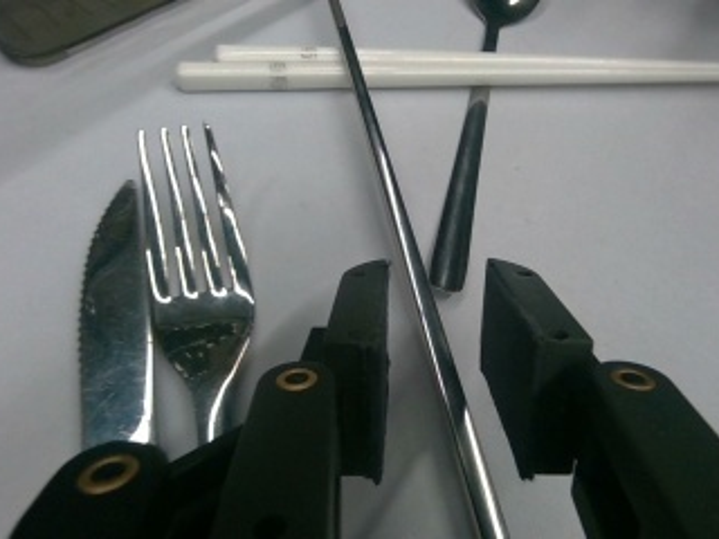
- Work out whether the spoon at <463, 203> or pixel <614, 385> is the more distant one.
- the spoon at <463, 203>
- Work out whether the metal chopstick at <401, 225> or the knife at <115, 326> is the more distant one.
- the metal chopstick
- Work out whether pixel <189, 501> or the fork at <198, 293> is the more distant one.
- the fork at <198, 293>
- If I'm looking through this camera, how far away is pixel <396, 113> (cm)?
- 16.9 cm
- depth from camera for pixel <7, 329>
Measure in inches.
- 4.7 in
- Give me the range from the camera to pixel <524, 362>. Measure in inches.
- 3.0 in
